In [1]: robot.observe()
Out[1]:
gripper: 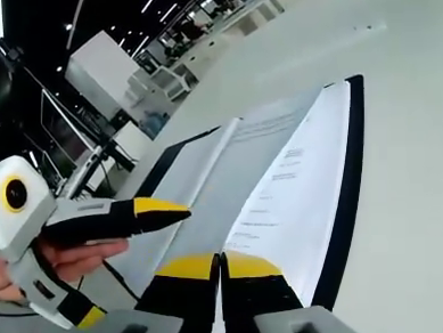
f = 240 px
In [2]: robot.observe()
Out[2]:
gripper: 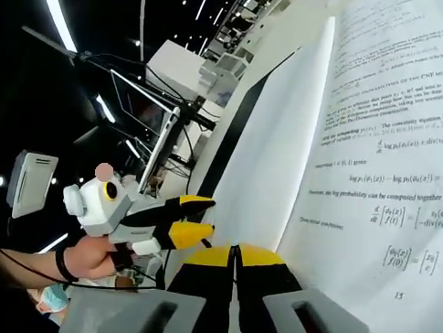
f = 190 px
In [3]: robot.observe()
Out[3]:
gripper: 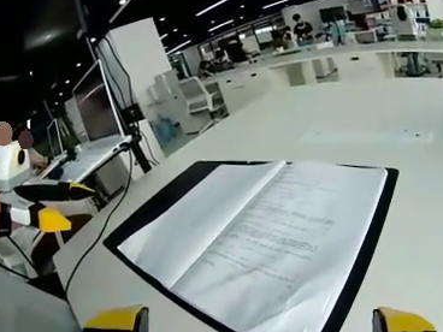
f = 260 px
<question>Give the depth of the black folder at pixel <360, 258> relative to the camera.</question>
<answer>22cm</answer>
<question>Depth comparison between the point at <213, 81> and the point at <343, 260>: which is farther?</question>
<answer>the point at <213, 81></answer>
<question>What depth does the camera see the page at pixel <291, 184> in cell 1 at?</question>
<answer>21cm</answer>
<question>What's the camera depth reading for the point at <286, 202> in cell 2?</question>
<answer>12cm</answer>
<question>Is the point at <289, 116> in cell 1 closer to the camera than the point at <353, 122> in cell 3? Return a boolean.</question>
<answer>true</answer>
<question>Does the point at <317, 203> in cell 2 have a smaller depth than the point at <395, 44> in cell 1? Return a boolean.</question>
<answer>true</answer>
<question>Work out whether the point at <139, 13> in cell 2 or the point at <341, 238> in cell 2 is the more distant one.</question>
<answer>the point at <139, 13> in cell 2</answer>
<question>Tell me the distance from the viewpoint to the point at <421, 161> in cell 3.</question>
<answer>31cm</answer>
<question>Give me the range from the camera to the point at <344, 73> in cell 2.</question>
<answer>11cm</answer>
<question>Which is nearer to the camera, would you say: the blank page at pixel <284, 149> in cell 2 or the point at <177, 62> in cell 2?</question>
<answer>the blank page at pixel <284, 149> in cell 2</answer>
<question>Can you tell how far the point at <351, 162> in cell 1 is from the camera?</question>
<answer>18cm</answer>
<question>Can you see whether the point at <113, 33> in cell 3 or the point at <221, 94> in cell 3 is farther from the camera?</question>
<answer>the point at <113, 33> in cell 3</answer>
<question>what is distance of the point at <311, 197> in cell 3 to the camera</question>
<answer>34cm</answer>
